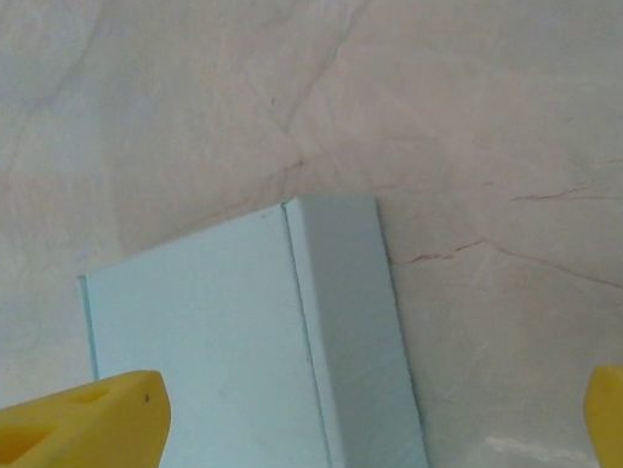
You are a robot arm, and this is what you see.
Straight-line range from the fingertips to the box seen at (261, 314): 6.5 centimetres.
